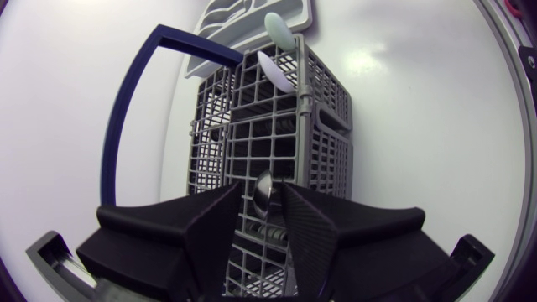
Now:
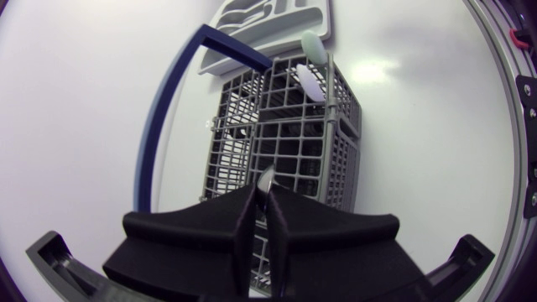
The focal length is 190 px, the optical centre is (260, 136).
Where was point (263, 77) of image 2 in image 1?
[234, 73]
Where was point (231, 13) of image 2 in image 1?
[214, 13]
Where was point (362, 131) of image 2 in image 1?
[353, 122]
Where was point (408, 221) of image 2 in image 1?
hidden
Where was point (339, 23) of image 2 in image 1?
[321, 9]
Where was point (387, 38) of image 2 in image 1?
[373, 19]
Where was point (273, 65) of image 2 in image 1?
[243, 58]
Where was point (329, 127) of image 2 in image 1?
[302, 121]
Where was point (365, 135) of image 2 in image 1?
[357, 126]
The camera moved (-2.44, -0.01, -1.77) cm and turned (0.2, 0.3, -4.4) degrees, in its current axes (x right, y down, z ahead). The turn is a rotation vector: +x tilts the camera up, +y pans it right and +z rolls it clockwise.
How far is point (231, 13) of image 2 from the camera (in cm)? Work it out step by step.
Match in image 1: (214, 13)
Lens distortion: too large to triangulate
Estimated depth ≈ 48.8 cm
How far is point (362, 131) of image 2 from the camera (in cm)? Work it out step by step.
Match in image 1: (353, 122)
Lens distortion: too large to triangulate
Estimated depth ≈ 22.2 cm
